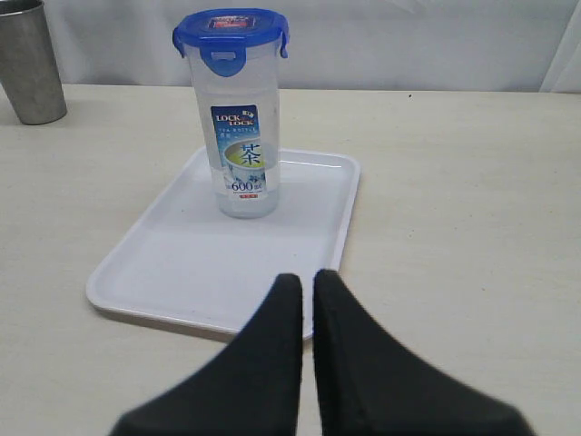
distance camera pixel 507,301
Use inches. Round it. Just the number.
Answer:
14
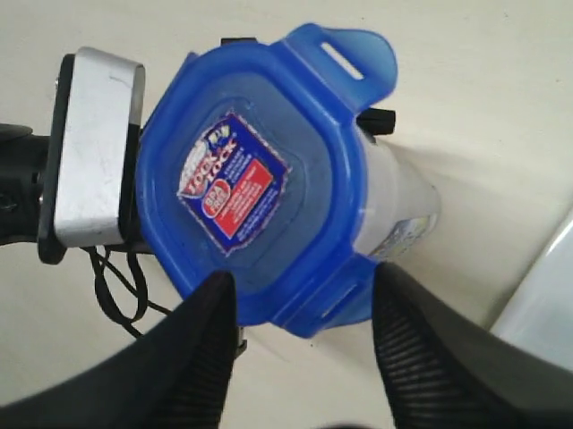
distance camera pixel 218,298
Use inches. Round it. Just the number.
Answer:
4
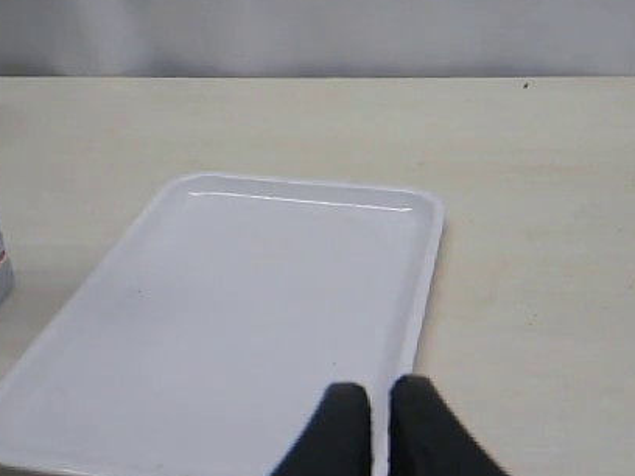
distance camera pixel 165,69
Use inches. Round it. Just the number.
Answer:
29
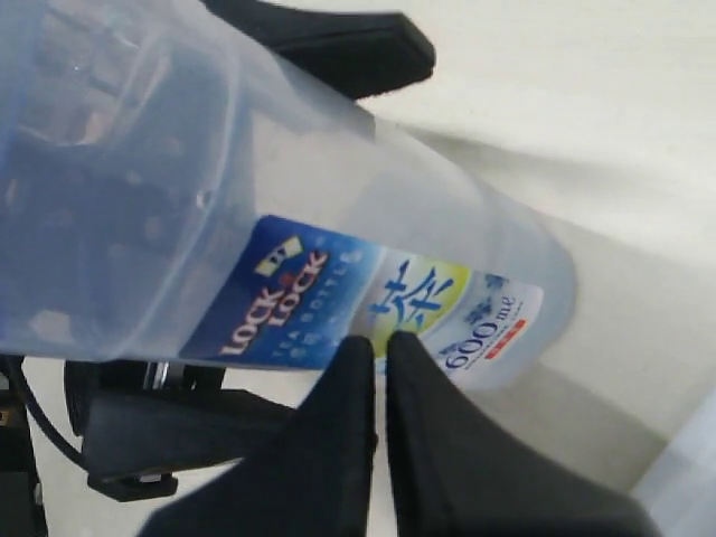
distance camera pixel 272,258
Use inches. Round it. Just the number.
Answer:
4
